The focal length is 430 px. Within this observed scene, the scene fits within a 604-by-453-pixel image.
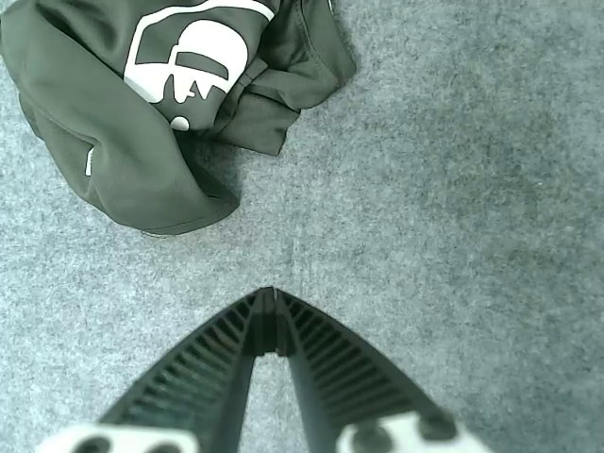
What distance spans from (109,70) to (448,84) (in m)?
0.190

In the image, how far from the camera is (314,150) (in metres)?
0.263

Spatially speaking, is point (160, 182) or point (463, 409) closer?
point (160, 182)

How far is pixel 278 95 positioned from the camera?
248 millimetres

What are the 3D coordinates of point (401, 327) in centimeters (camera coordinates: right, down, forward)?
(6.2, 6.0, 26.1)

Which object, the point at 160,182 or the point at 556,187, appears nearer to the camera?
the point at 160,182

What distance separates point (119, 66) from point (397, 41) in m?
0.159

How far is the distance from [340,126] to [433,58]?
0.067 metres

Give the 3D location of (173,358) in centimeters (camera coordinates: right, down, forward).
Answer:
(-2.9, 3.0, 9.9)

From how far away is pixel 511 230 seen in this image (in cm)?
25.2

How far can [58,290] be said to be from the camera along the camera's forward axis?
0.944ft

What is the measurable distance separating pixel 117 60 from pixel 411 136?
16.9 centimetres

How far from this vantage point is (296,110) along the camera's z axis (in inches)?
10.22

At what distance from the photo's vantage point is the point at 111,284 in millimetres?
283

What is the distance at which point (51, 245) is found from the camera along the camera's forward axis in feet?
0.943

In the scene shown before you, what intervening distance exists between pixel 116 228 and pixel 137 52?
0.115 m

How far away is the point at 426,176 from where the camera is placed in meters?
0.256

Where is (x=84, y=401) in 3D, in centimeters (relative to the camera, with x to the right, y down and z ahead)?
(-14.5, 11.6, 28.7)

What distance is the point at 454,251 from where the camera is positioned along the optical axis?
25.6 centimetres

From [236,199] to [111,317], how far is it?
115 millimetres
